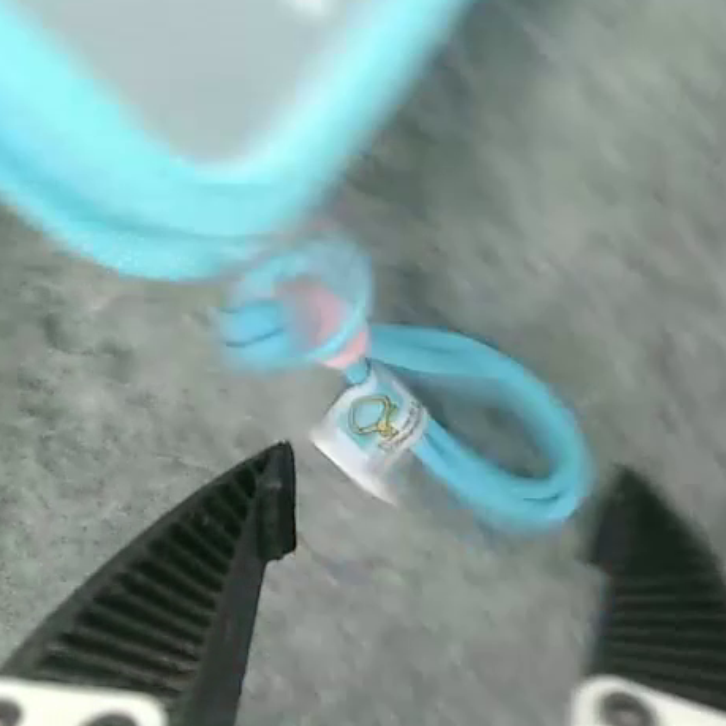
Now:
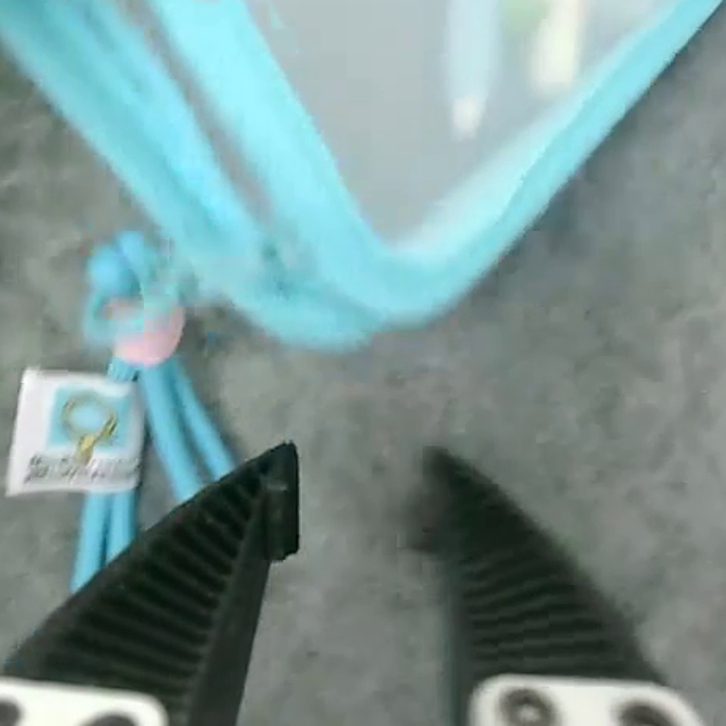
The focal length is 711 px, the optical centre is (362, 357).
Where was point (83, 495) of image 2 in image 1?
hidden
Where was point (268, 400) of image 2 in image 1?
[323, 403]
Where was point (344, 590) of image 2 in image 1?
[426, 565]
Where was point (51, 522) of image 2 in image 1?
hidden
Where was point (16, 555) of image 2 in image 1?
hidden
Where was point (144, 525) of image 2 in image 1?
hidden
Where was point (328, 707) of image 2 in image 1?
[429, 669]
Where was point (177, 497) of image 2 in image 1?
hidden
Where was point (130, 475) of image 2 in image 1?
hidden
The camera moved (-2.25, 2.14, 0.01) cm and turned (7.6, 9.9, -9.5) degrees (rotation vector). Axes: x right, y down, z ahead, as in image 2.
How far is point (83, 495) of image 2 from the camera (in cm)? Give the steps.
Same point in image 1: hidden, so can't triangulate
Estimated depth ≈ 17.2 cm
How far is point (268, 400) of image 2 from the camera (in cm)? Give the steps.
Same point in image 1: (323, 403)
Lens distortion: small
With the camera's turn undone = (323, 403) rotated by (-7.6, -9.9, 9.5) degrees = (180, 483)
Parallax in x = 180 - 268 = -88 px
Pixels from centre = 180 - 362 = -182 px
Depth = (focal length × move right - pixels from centre × move ahead) / parallax = (711 × (-2.25) - (-182) × 0.01) / (-88) = (-1599.75 - (-1.82)) / (-88) = -1597.93 / (-88) = 18.2 cm
